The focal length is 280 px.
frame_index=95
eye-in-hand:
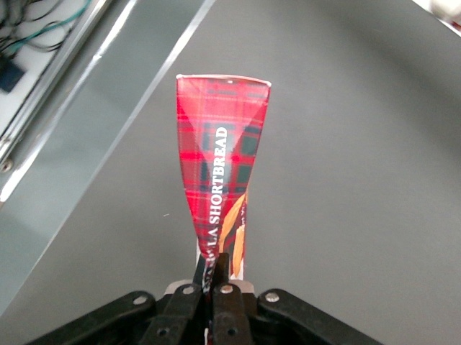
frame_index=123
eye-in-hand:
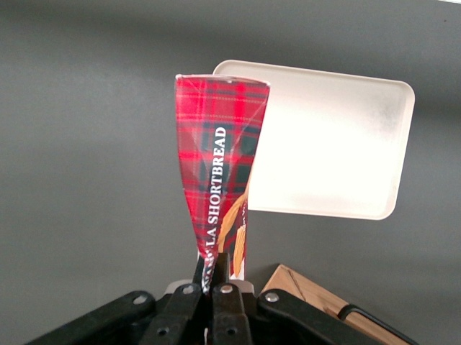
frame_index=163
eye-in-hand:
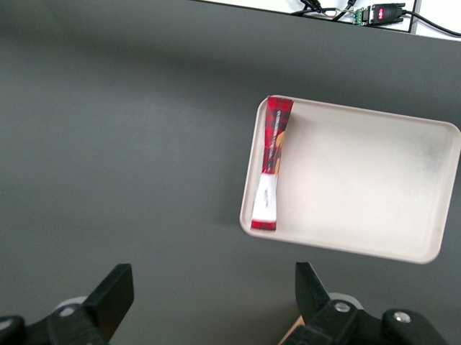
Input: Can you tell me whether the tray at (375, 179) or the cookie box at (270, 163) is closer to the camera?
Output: the cookie box
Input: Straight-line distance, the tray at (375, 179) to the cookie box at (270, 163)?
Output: 23.0 centimeters
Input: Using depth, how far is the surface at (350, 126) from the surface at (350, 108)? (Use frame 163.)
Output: 3.4 centimeters
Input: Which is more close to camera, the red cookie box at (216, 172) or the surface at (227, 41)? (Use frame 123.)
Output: the red cookie box at (216, 172)
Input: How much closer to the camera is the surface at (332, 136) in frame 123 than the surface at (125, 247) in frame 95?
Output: 10.4 centimeters
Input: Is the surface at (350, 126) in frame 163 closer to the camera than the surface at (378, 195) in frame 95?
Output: yes
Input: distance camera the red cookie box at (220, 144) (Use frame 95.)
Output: 11.9 centimeters
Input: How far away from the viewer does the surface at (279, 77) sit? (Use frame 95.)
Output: 59.5 centimeters
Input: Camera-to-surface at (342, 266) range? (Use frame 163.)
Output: 53.3 centimeters
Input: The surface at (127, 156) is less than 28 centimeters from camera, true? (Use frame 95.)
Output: no
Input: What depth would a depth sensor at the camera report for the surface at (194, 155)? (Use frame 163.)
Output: 53.7 centimeters
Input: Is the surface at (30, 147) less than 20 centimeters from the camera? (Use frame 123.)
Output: no
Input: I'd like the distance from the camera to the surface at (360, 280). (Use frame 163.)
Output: 53.2 centimeters
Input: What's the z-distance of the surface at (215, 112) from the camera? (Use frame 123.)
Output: 11.9 centimeters
